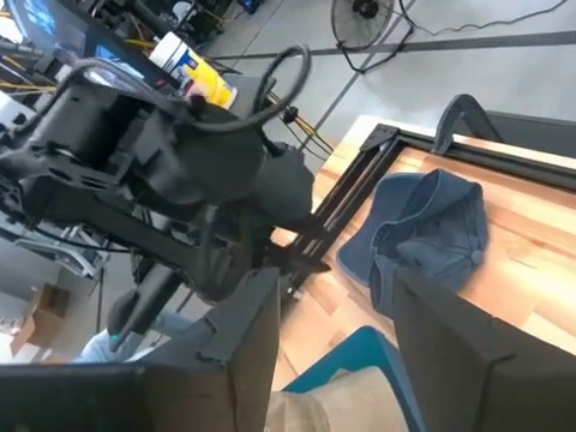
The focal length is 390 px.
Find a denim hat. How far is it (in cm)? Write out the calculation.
Position in the image: (430, 240)
Edge pixels: (378, 311), (457, 177)
Apparent span = sqrt((457 - 378)^2 + (311 - 177)^2) = 156 px
Physical span: about 19.1 cm
Depth = focal length * physical span / apparent span = 390 * 19.1 / 156 = 47.8 cm
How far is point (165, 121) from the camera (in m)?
0.255
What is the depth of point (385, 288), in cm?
46.7
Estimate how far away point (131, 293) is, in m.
0.998
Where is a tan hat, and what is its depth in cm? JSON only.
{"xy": [352, 406], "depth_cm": 39.2}
